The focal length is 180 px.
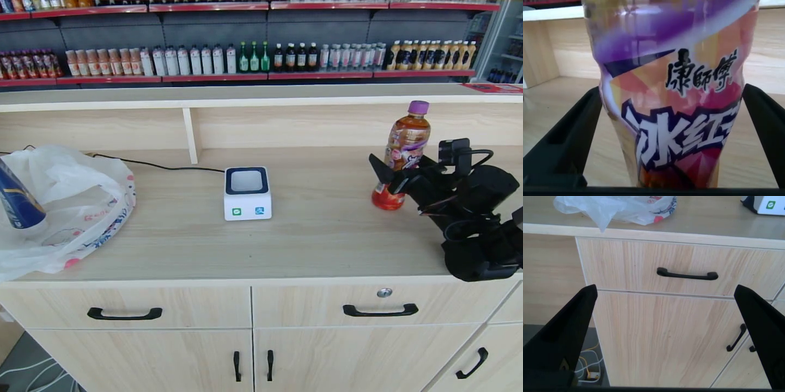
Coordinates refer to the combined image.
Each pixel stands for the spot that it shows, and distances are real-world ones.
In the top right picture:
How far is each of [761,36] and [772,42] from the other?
2.4 centimetres

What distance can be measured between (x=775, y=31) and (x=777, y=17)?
0.025 meters

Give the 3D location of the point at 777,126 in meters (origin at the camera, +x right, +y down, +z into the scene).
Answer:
(0.060, 0.014, 0.083)

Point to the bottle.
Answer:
(678,109)

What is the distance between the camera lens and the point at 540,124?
1.016 ft

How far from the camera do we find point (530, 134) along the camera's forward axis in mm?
285

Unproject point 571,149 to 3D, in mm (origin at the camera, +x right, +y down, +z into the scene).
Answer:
(-35, 22, 77)

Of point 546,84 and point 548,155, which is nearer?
point 548,155

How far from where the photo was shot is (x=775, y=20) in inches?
12.35

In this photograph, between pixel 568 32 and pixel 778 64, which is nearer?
pixel 778 64

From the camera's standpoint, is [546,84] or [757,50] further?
[546,84]

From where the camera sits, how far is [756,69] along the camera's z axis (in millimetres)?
360

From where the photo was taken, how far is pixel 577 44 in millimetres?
487

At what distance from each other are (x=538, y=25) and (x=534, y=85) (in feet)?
0.522

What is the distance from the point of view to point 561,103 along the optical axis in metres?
0.379

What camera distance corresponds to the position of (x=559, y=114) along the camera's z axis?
1.100ft

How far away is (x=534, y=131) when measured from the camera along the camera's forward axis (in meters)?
0.292

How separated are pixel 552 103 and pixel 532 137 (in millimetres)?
119
